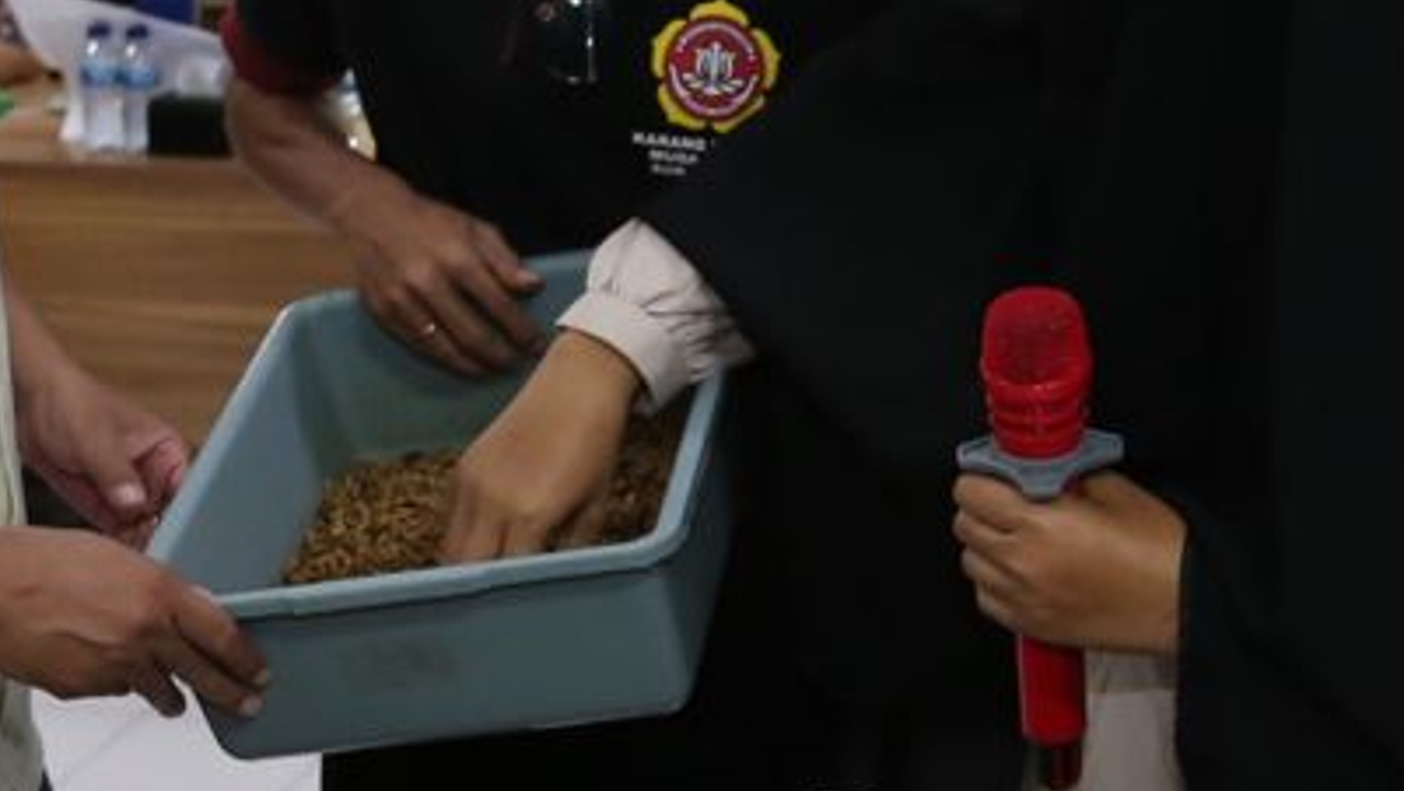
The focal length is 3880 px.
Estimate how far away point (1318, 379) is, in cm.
186.9
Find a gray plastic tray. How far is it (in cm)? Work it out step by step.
Location: (432, 614)
Endpoints: (183, 481), (705, 635)
Span in pixels = sqrt((705 - 183)^2 + (635 - 481)^2) = 544 px
True span ≈ 28.7 cm
Depth = focal length * true span / span in pixels = 3880 * 28.7 / 544 = 204.7 cm
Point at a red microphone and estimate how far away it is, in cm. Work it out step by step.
Location: (1041, 470)
Endpoints: (1031, 292), (1059, 789)
Span in pixels = sqrt((1059 - 1031)^2 + (789 - 292)^2) = 498 px
True span ≈ 24.9 cm
Depth = focal length * true span / span in pixels = 3880 * 24.9 / 498 = 194.0 cm
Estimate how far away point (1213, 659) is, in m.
1.93
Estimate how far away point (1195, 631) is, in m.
1.94
